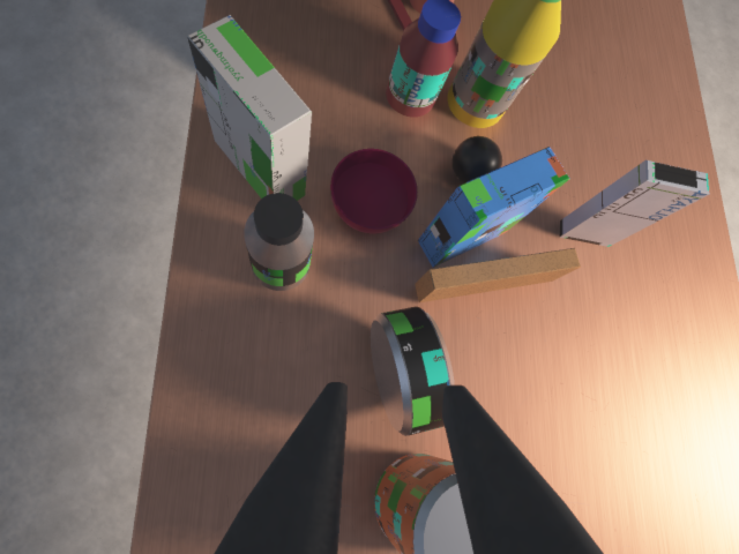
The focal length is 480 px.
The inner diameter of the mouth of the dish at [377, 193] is 6.9 cm.
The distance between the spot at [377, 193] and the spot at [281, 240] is 14.1 cm.
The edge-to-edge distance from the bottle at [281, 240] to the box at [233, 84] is 1.8 cm.
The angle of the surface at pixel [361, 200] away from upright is 90 deg.
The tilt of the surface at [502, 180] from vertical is 90 deg.
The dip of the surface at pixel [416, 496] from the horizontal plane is 90 deg.
